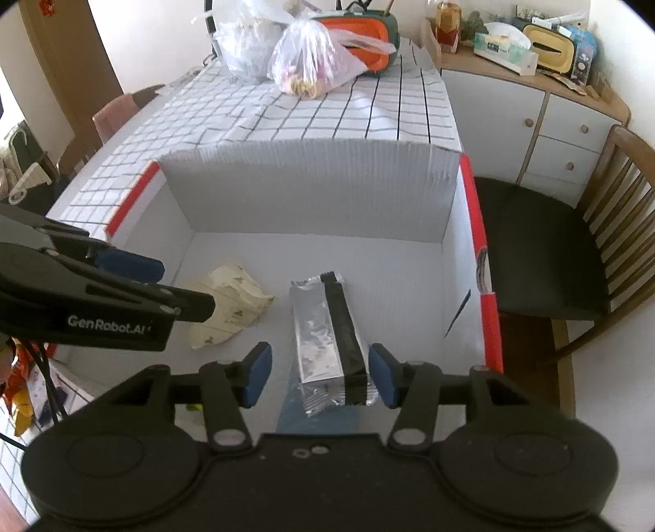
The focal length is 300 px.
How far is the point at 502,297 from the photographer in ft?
1.867

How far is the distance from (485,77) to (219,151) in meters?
0.660

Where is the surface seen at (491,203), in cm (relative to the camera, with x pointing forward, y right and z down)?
(71.5, 45.8, -20.3)

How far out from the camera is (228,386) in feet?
0.256

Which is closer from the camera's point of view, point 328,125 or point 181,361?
point 181,361

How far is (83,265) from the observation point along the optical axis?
10.4 cm

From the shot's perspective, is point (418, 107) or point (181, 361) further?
point (418, 107)

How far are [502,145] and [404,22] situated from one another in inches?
19.60

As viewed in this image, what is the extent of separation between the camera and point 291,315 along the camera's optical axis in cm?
26.2

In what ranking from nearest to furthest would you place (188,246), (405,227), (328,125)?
(405,227) → (188,246) → (328,125)

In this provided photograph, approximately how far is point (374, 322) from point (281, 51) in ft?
1.777

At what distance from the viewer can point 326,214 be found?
0.280 metres

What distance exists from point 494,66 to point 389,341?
30.14 inches

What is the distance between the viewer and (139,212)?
0.772 ft

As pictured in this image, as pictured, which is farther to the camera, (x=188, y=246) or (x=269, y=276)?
(x=188, y=246)

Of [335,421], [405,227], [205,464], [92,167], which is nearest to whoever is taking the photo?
[205,464]

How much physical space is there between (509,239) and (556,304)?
0.202 m

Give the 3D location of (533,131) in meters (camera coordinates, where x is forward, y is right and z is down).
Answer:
(0.591, 0.556, -0.388)

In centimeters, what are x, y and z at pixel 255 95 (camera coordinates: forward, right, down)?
(54.9, -14.0, -38.7)

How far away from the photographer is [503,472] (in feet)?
0.134

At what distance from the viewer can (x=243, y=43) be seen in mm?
510

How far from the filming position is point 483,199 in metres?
0.724

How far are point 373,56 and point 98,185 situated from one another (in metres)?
0.584
